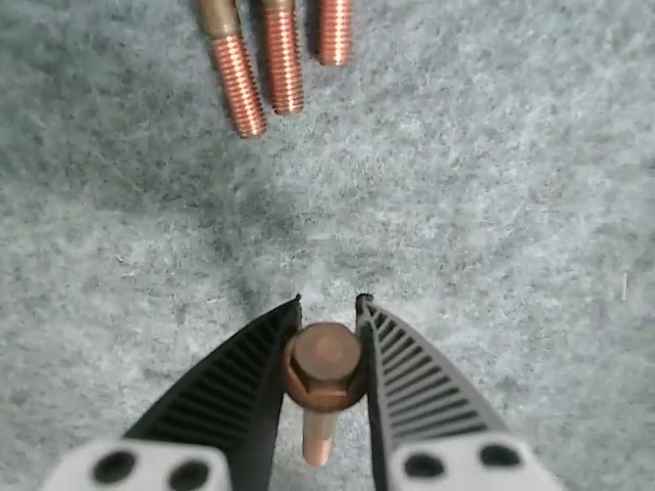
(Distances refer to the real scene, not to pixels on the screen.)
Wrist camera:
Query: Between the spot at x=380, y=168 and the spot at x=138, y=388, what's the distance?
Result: about 12.5 cm
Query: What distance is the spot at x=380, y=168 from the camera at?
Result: about 14.4 cm
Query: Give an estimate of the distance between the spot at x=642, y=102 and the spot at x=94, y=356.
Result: about 20.1 cm
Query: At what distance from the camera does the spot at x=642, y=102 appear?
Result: about 13.4 cm
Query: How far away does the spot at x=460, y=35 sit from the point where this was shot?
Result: about 12.9 cm
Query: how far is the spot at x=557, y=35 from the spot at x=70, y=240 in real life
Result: about 16.3 cm
